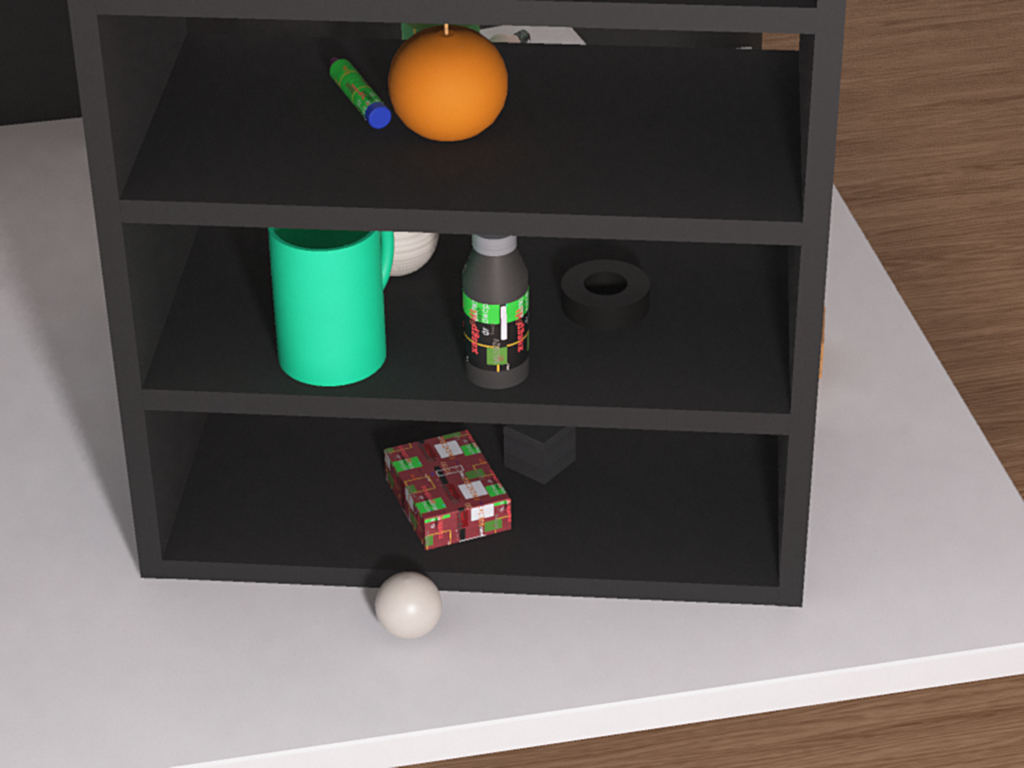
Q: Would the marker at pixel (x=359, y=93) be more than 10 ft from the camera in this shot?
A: No
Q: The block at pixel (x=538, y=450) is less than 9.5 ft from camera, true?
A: Yes
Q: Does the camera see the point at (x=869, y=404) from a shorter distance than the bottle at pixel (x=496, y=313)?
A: No
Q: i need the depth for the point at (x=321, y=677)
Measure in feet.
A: 6 ft
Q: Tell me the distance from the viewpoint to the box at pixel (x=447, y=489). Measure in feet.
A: 6 ft
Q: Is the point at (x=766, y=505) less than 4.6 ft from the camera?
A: No
